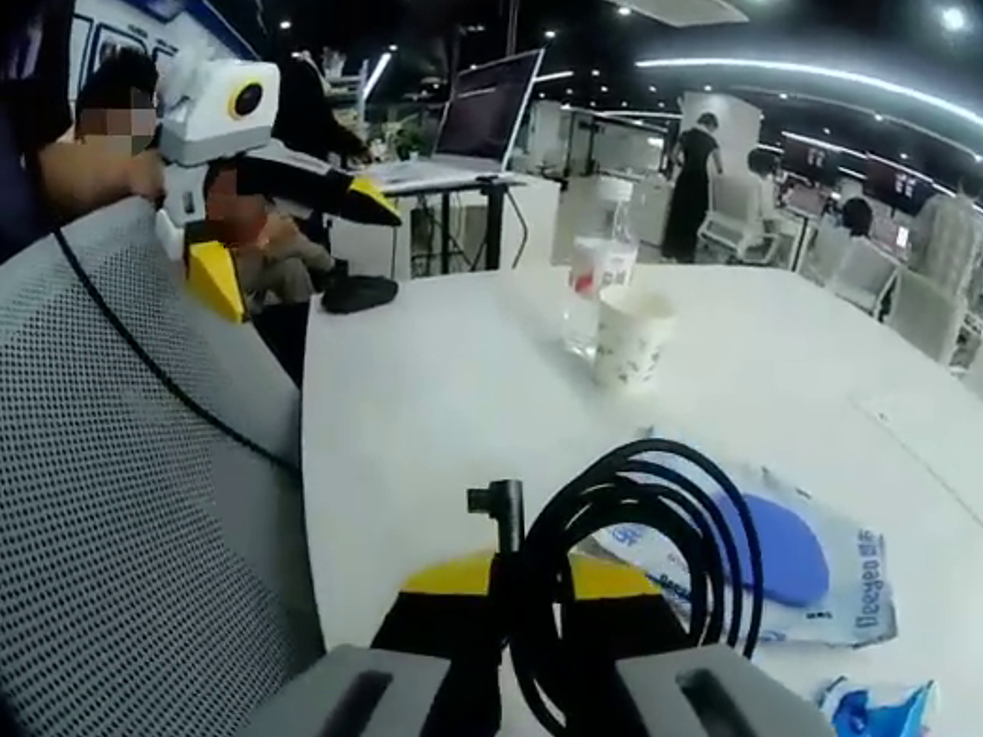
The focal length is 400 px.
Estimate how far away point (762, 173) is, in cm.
234.9
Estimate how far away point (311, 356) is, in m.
0.36
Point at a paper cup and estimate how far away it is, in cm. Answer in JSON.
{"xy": [634, 316], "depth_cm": 30.6}
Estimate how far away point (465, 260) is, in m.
1.83
